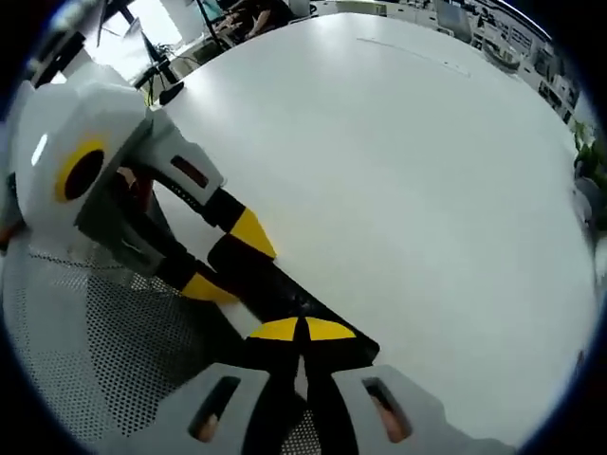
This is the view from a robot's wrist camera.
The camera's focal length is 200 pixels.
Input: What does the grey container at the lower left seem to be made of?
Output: Perforated or mesh material
Input: How far is point (217, 307) located from the point seen at (270, 289)? A rough figure will do.
Output: ~52 mm
Input: How far do you reckon point (341, 294) is from the table seen at (398, 171)? A rough figure will do.
Output: ~123 mm
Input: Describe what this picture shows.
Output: A wide-angle view looks over a big white tabletop in what looks like an office, with more desks and equipment in the background. Two grippers with yellow-tipped fingers are near a long black object, beside a grey mesh container at the lower left. Part of a person can be seen at the top, and there is some greenery at the right edge.
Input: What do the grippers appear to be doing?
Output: Handling a long black object
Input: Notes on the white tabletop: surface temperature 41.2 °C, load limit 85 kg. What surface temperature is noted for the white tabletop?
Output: The noted surface temperature of the white tabletop is 41.2 °C.
